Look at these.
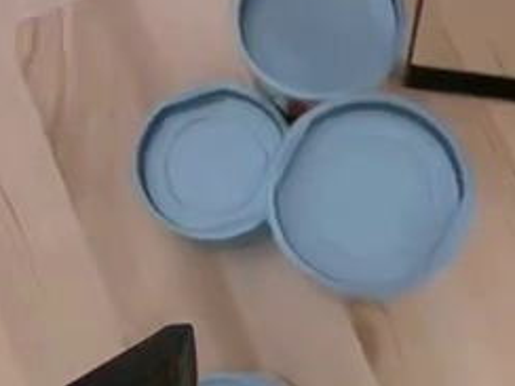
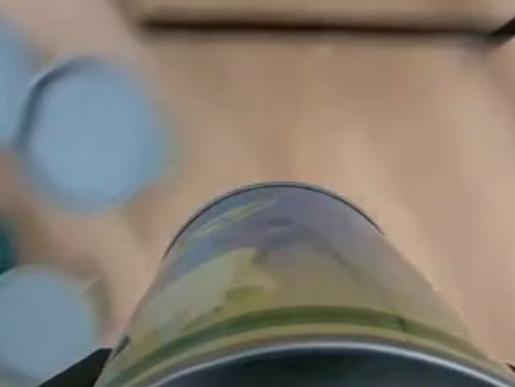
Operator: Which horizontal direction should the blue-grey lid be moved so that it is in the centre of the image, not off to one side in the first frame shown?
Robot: left
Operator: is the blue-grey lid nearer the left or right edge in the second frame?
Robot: left
